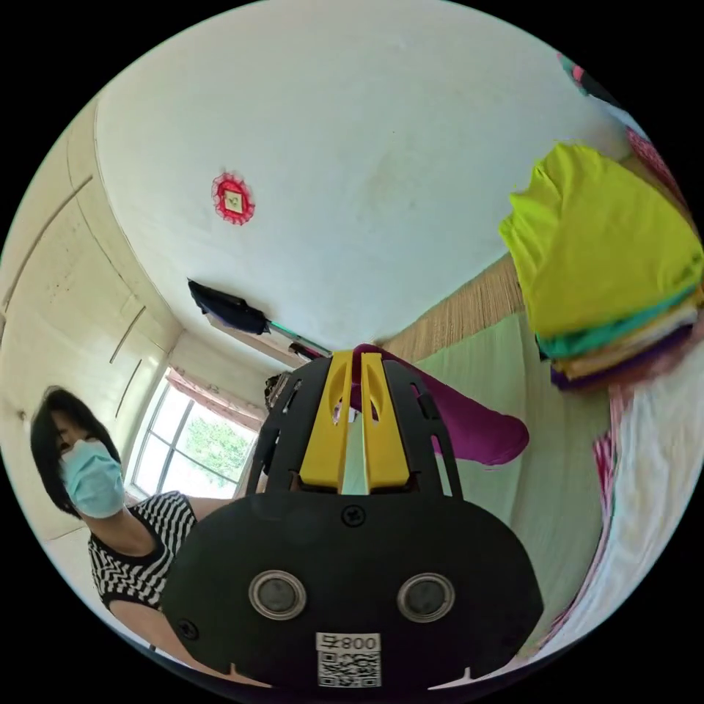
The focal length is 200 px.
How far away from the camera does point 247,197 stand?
2.452 feet

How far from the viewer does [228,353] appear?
358.4cm

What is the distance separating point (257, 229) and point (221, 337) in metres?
2.705

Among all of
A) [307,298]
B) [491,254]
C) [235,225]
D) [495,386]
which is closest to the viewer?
[495,386]

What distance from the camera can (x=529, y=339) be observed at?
423 millimetres

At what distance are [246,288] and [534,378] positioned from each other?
1.818 meters

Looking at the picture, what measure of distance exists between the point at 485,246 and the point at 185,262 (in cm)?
222.3

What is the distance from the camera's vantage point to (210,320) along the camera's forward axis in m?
2.526

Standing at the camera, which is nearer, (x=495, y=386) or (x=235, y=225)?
(x=495, y=386)

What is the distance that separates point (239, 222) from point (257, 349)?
2.133 metres

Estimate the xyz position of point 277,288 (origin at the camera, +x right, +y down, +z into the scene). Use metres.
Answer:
(-0.559, -0.486, 1.359)

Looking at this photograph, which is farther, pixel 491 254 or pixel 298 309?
pixel 298 309

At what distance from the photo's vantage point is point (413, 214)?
0.653m

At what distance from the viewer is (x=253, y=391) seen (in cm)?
361.2

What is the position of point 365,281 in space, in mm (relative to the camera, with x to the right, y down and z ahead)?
(53, -408, 1067)

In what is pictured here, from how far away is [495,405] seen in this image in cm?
45.7

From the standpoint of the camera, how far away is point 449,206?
1.874ft

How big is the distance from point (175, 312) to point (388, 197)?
3910 millimetres

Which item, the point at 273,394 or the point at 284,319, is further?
the point at 273,394

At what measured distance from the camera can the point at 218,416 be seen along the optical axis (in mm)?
3378

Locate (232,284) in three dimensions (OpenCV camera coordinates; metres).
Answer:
(-1.033, -0.602, 1.483)

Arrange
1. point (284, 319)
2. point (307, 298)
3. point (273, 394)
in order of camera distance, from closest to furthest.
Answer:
1. point (307, 298)
2. point (284, 319)
3. point (273, 394)

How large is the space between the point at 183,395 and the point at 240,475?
1966 mm
